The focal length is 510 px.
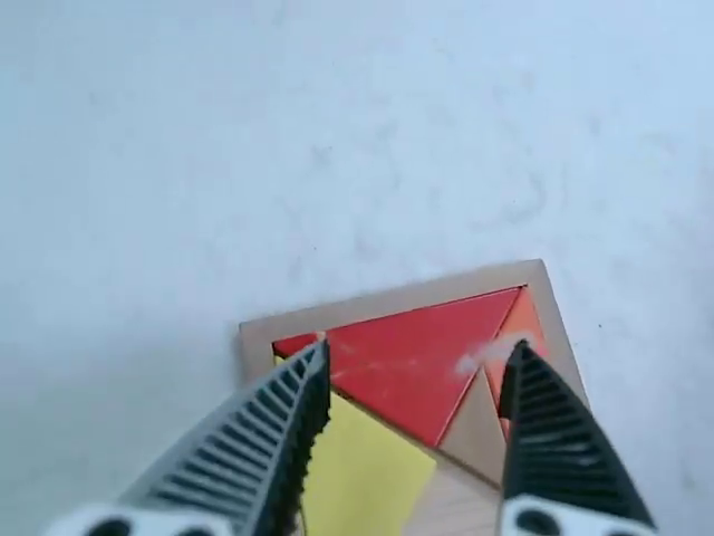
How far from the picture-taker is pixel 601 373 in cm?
18.7

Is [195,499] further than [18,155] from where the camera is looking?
No

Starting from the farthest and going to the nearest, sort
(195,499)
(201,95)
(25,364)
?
1. (201,95)
2. (25,364)
3. (195,499)

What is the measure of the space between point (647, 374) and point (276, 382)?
0.489 feet

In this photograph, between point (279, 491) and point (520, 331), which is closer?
point (279, 491)

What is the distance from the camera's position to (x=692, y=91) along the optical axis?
0.695 ft

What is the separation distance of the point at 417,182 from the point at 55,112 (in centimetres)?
13.6

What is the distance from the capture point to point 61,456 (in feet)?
0.539

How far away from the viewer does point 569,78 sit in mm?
208

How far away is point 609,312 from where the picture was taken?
0.628 ft

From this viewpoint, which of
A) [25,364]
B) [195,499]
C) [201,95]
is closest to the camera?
[195,499]

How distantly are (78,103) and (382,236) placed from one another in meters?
0.121

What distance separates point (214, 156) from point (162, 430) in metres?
0.097

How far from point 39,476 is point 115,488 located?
0.080ft

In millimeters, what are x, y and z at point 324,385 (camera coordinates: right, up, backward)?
(-5, -30, -125)

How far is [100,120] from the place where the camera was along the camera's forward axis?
0.612ft

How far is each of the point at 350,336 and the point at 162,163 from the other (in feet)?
0.305

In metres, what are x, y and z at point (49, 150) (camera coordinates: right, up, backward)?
(-0.106, 0.040, -0.183)

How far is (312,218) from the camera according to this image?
187 millimetres

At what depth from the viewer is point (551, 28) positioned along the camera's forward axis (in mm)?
212

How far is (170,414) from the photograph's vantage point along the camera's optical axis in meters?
0.170

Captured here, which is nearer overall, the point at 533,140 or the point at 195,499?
the point at 195,499

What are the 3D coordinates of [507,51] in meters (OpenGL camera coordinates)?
(0.066, 0.086, -0.208)
